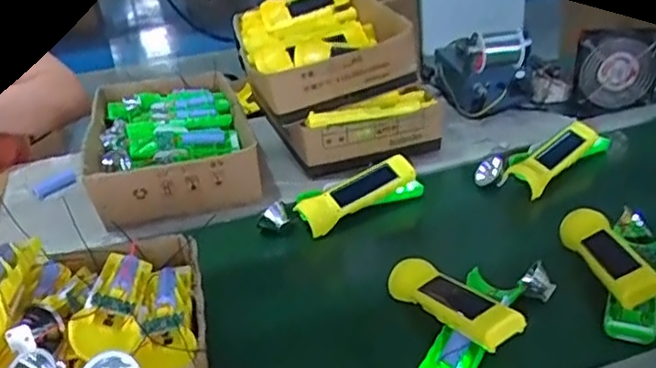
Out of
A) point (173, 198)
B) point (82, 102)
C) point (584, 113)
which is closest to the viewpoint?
point (173, 198)

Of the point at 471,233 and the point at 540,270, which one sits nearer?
the point at 540,270

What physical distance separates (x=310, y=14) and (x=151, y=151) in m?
0.372

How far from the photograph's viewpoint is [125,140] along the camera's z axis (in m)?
0.984

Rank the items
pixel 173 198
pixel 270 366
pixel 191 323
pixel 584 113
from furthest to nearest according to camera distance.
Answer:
pixel 584 113
pixel 173 198
pixel 270 366
pixel 191 323

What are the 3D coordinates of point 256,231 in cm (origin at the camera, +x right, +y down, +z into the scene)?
(-8.8, 5.9, 78.2)

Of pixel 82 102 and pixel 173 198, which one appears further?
pixel 82 102

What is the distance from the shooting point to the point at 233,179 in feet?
2.672

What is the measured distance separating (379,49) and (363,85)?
55 millimetres

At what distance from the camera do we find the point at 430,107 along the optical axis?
0.870m

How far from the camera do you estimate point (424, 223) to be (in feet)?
2.803

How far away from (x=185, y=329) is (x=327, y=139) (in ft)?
1.358

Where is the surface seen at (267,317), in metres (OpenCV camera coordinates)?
(-0.068, 0.151, 0.714)

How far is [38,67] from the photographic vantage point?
1183 mm

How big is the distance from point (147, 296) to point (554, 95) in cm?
74.9

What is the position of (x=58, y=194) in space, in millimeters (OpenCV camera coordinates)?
(-393, 15, 916)

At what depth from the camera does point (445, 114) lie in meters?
1.040

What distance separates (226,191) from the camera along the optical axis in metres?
0.813

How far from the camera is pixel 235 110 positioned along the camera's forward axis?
100.9 centimetres

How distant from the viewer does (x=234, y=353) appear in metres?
0.705

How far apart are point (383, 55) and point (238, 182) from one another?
25.9cm

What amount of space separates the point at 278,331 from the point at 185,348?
237mm

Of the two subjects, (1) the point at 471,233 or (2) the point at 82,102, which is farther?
(2) the point at 82,102
